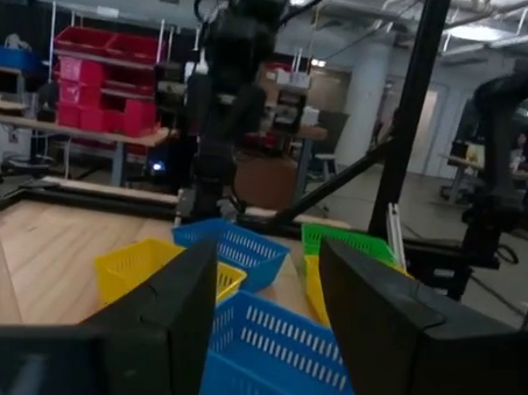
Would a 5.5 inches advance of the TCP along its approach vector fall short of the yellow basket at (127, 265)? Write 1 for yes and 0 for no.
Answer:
1
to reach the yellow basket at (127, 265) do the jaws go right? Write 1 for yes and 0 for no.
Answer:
0
